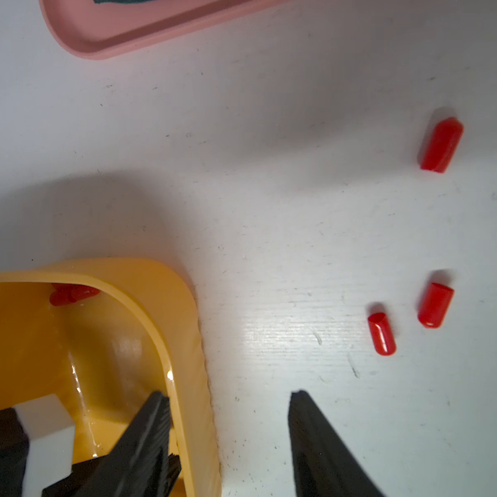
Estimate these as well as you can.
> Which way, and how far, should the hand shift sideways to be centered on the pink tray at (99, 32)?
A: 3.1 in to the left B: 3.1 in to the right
A
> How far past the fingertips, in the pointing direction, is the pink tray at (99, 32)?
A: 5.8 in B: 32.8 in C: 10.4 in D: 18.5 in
A
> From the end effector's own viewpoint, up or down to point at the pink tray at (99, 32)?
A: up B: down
A
